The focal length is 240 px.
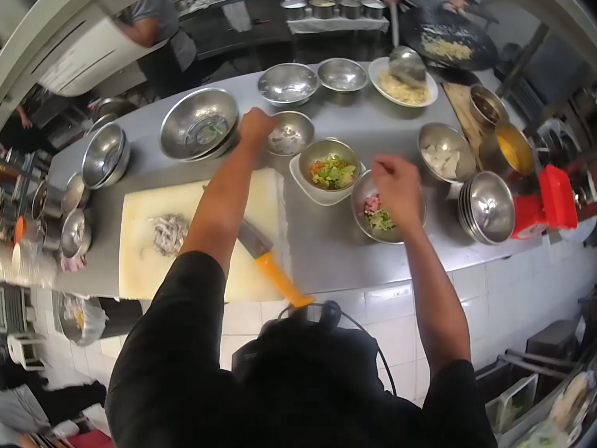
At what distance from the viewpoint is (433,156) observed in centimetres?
54.0

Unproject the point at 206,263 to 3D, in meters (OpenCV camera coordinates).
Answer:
(-0.101, 0.043, 0.252)

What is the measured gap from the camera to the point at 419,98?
573mm

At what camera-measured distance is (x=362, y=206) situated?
532 millimetres

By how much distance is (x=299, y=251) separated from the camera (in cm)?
57.2

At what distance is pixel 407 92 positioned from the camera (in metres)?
0.56

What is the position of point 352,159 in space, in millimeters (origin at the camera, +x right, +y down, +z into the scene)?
(125, -149, 535)

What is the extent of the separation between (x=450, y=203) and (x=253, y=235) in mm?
523

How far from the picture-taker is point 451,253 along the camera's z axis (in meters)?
0.50

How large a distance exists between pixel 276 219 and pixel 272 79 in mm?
404

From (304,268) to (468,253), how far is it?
427 mm

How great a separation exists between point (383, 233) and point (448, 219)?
0.689 ft

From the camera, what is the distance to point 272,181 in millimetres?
556

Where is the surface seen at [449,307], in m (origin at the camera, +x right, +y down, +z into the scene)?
(0.221, 0.120, 0.287)

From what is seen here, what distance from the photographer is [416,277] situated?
0.33 meters

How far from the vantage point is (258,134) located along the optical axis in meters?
0.47
